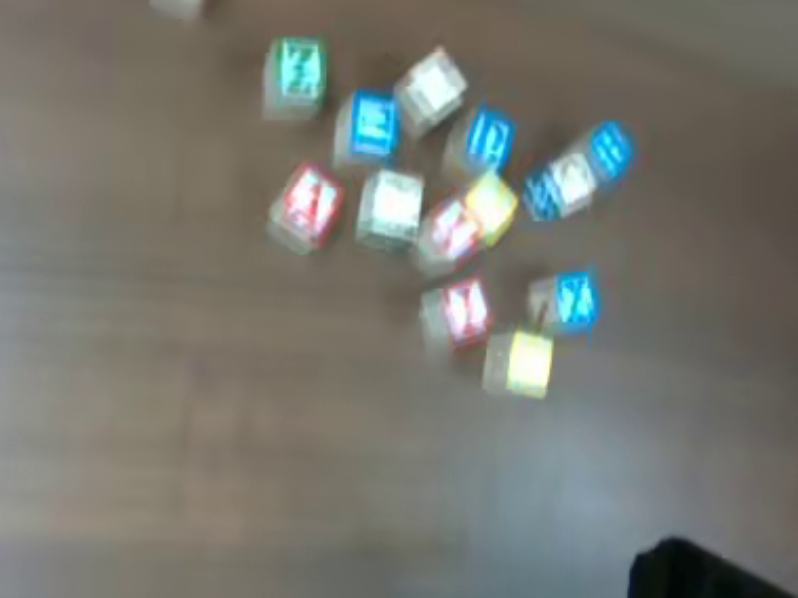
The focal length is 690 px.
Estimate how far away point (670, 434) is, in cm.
48.9
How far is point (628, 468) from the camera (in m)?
0.48
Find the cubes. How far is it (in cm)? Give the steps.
Location: (396, 203)
Opposite edges: (383, 246), (397, 171)
Size in pixels = √((397 - 383)² + (246 - 171)²) = 76 px
Physical size ≈ 4.7 cm
Distance from the camera = focal length · physical size / size in pixels = 690 · 4.7 / 76 = 42.7 cm
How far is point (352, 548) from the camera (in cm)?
41.4
